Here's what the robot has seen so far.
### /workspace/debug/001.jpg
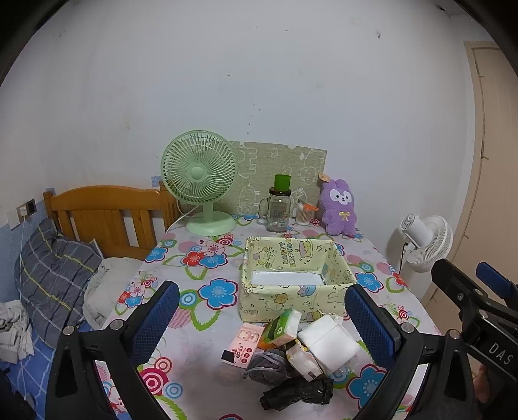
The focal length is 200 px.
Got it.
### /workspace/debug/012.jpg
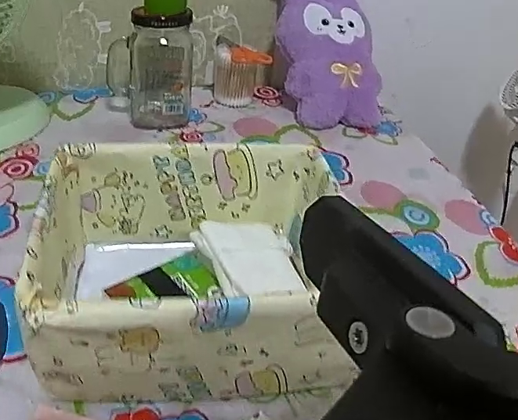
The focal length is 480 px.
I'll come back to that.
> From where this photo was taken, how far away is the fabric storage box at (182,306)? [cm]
22.2
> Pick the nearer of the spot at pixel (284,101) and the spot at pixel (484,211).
spot at pixel (484,211)
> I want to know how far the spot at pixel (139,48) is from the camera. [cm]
50.7
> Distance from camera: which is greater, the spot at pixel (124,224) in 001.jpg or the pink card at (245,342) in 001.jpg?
spot at pixel (124,224) in 001.jpg
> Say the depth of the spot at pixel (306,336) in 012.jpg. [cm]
25.3
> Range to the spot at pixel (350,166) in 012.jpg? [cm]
54.6
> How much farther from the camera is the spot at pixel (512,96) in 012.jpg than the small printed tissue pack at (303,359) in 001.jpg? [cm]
52.2
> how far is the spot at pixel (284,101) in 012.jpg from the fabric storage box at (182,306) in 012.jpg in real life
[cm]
49.9
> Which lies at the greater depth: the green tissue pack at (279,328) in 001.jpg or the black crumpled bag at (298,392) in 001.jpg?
green tissue pack
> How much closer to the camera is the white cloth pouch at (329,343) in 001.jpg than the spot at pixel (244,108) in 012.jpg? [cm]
39.2
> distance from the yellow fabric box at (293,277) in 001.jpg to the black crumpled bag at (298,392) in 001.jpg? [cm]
27.8
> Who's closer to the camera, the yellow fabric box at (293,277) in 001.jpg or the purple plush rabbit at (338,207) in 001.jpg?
yellow fabric box
